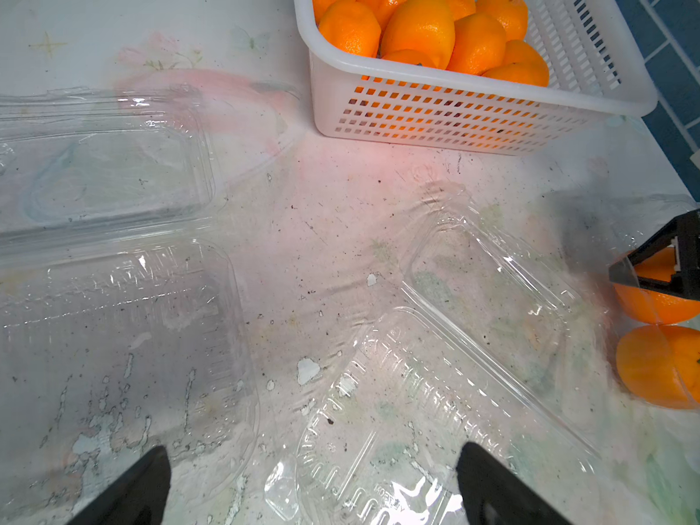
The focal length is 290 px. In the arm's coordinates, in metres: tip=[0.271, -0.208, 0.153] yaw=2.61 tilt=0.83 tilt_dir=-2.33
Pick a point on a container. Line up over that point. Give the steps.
Container: at (77, 352)
Where the gripper would land: (270, 413)
Gap right in the picture ≈ -0.140 m
Gap up in the picture ≈ 0.041 m
Picture right, in the arm's axes = (cos(yaw), sin(yaw)) = (cos(2.61), sin(2.61)) = (-0.862, 0.507)
Picture up, in the arm's axes = (-sin(yaw), cos(yaw)) = (-0.507, -0.862)
Move = gap right · picture right + gap up · picture up = -0.140 · (-0.862, 0.507) + 0.041 · (-0.507, -0.862) = (0.100, -0.106) m
New position = tip + move = (0.271, -0.208) + (0.100, -0.106) = (0.371, -0.314) m
Distance to move = √(0.100² + (-0.106)²) = 0.146 m
Lined up to begin with (within 0.02 m)? 0.146 ≥ 0.02, so no
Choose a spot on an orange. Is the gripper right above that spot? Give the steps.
Orange: at (421, 24)
Where the gripper would land: (270, 413)
Gap right in the picture ≈ 0.120 m
Gap up in the picture ≈ 0.319 m
Picture right, in the arm's axes = (cos(yaw), sin(yaw)) = (cos(2.61), sin(2.61)) = (-0.862, 0.507)
Picture up, in the arm's axes = (-sin(yaw), cos(yaw)) = (-0.507, -0.862)
Move = gap right · picture right + gap up · picture up = 0.120 · (-0.862, 0.507) + 0.319 · (-0.507, -0.862) = (-0.265, -0.214) m
New position = tip + move = (0.271, -0.208) + (-0.265, -0.214) = (0.006, -0.422) m
Distance to move = √((-0.265)² + (-0.214)²) = 0.341 m
Lined up (within 0.02 m)? 0.341 ≥ 0.02, so no
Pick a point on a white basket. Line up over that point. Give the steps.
White basket: at (383, 101)
Where the gripper would land: (270, 413)
Gap right in the picture ≈ 0.083 m
Gap up in the picture ≈ 0.240 m
Picture right, in the arm's axes = (cos(yaw), sin(yaw)) = (cos(2.61), sin(2.61)) = (-0.862, 0.507)
Picture up, in the arm's axes = (-sin(yaw), cos(yaw)) = (-0.507, -0.862)
Move = gap right · picture right + gap up · picture up = 0.083 · (-0.862, 0.507) + 0.240 · (-0.507, -0.862) = (-0.193, -0.165) m
New position = tip + move = (0.271, -0.208) + (-0.193, -0.165) = (0.078, -0.373) m
Distance to move = √((-0.193)² + (-0.165)²) = 0.254 m
Lined up to begin with (within 0.02 m)? 0.254 ≥ 0.02, so no
